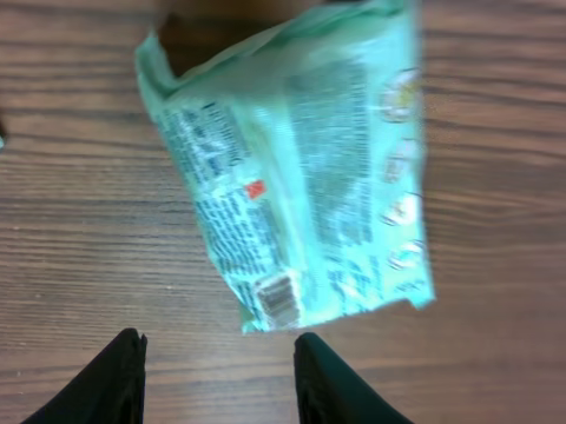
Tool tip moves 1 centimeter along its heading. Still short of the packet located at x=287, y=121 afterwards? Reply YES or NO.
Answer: YES
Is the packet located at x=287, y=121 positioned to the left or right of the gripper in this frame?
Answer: right
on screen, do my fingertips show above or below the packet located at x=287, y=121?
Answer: below
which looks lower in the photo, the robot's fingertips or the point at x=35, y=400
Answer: the point at x=35, y=400
